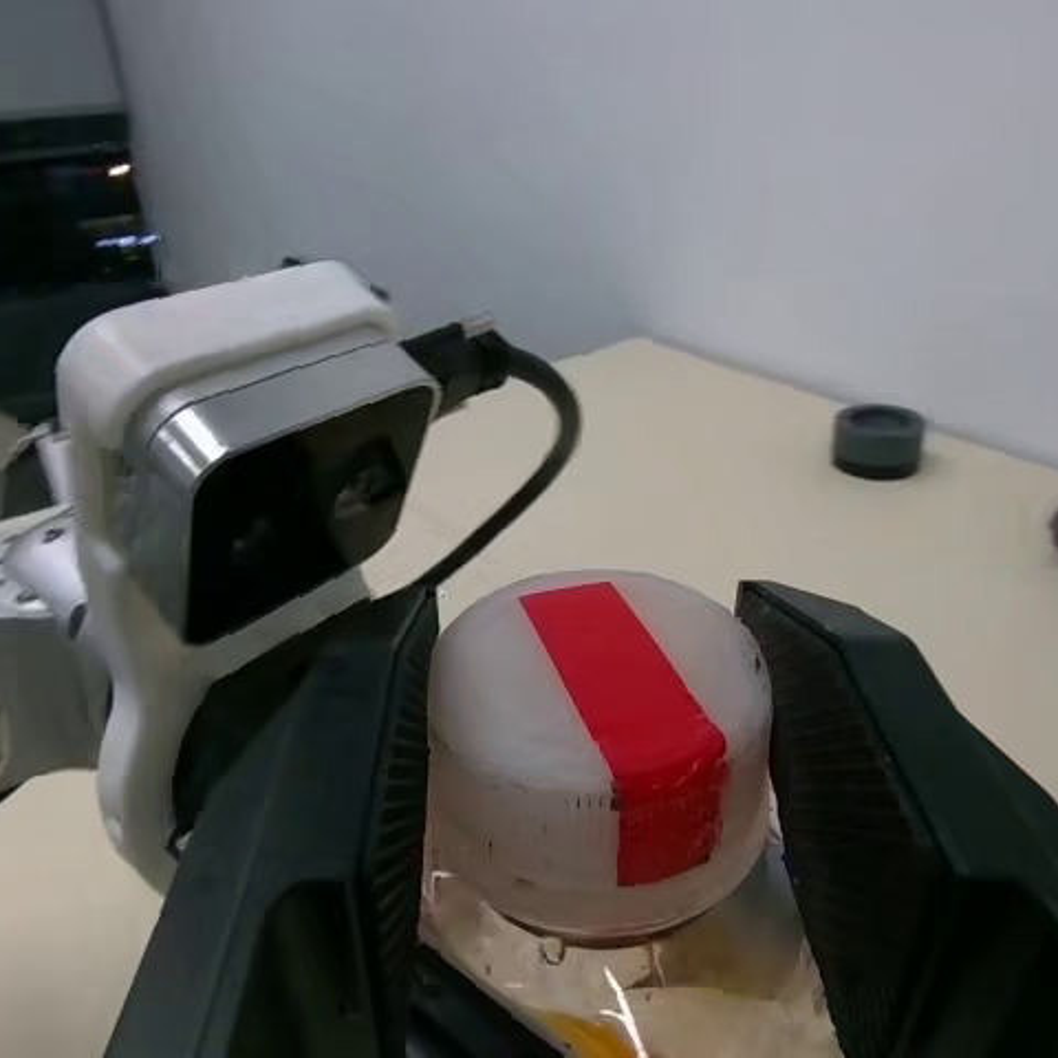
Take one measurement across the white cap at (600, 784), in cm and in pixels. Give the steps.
Physical size ≈ 4.1 cm
Opposite edges: (600, 571), (600, 942)
Apparent size = 942 - 571 = 371 px
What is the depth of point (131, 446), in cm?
10.9
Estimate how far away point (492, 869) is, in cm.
8.8
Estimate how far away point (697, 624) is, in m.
0.096
